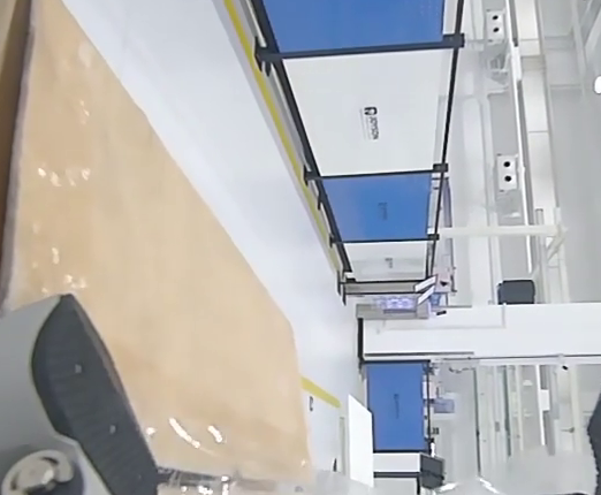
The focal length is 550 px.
the surface at (253, 61) to the surface at (398, 134) dist (centimeters) = 118
nearer to lens (the surface at (89, 5) / the surface at (293, 202)) = surface at (89, 5)
the surface at (267, 182) z distance from camera (centimeters) = 336
the surface at (398, 134)/the surface at (321, 66) farther from lens = surface at (398, 134)
estimated depth of the surface at (253, 61) (centimeters) = 312
lens-to-surface at (545, 109) distance (centimeters) = 778
